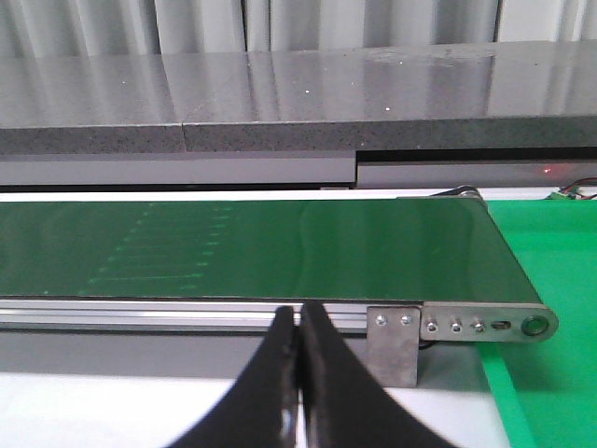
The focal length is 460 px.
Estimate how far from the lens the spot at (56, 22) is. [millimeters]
About 1149 millimeters.
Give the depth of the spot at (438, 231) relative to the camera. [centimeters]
37 centimeters, roughly.
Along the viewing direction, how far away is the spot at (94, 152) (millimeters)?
Maybe 616 millimeters.
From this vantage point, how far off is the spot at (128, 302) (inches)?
About 13 inches.
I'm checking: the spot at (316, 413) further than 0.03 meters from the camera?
Yes.
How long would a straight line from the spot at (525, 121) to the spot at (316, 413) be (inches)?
approx 22 inches
